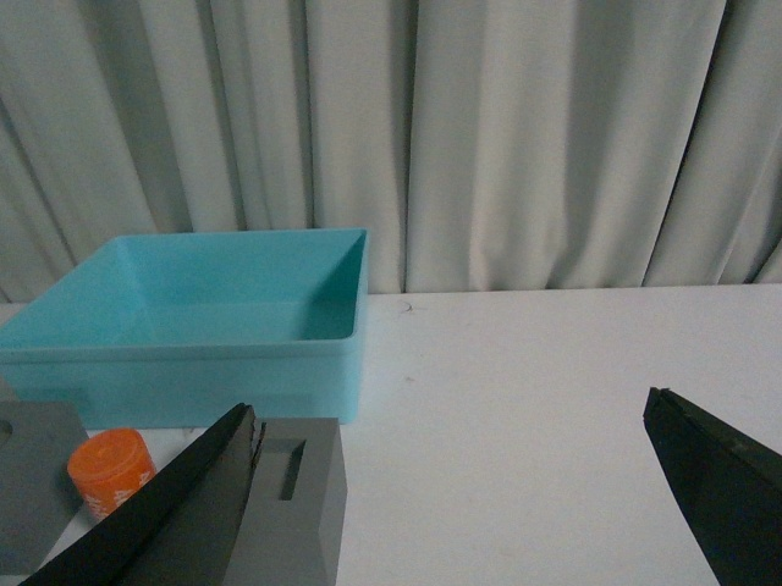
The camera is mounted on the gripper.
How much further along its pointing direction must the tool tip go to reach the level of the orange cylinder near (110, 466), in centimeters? 14.1
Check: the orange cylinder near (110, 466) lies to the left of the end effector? Yes.
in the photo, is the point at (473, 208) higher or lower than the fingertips Higher.
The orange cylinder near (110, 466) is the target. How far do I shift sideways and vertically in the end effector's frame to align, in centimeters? 19.2 left and 18.3 down
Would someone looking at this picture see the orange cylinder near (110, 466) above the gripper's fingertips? No.
